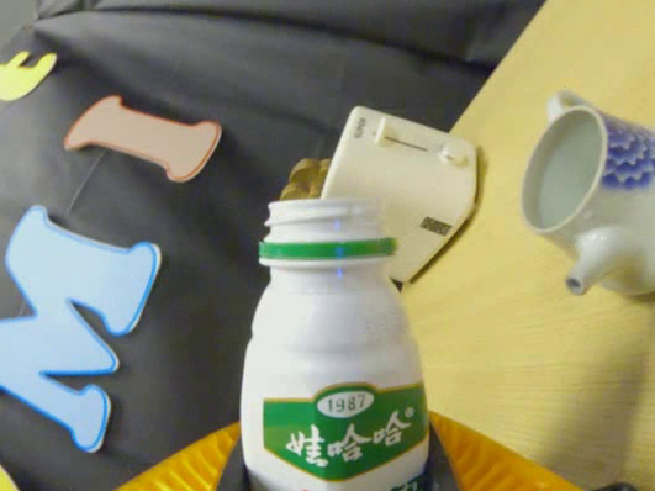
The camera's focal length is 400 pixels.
Query: Can you see a bottle?
Result: yes
Query: Is a teapot visible?
Result: yes
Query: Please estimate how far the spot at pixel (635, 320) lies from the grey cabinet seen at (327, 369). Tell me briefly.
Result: I can't spot any grey cabinet.
Query: How far off is the spot at pixel (431, 438) from the spot at pixel (402, 217)? Tell me briefly.
Result: 12.9in or so.
